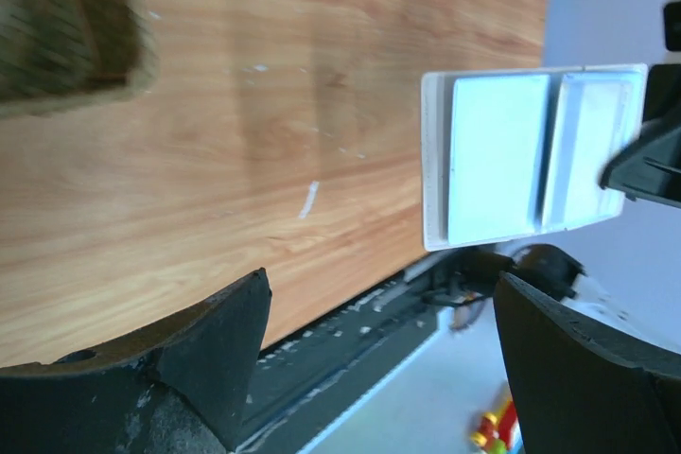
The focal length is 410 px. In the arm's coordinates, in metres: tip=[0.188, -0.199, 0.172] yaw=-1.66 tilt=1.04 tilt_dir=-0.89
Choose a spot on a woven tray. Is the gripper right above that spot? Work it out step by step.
Woven tray: at (64, 49)
Going straight down, the gripper lands at: (171, 215)
Offset right in the image ≈ -0.044 m
Offset up in the image ≈ 0.087 m
Image right, in the arm's axes = (cos(yaw), sin(yaw)) = (cos(-1.66), sin(-1.66)) = (-0.089, -0.996)
Image up, in the arm's axes = (-sin(yaw), cos(yaw)) = (0.996, -0.089)
Move = offset right × image right + offset up × image up = -0.044 × (-0.089, -0.996) + 0.087 × (0.996, -0.089) = (0.091, 0.036) m
Target = tip + move = (0.188, -0.199) + (0.091, 0.036) = (0.279, -0.163) m
Length of the move = √(0.091² + 0.036²) = 0.098 m
Lined up (within 0.02 m)? 0.098 ≥ 0.02, so no
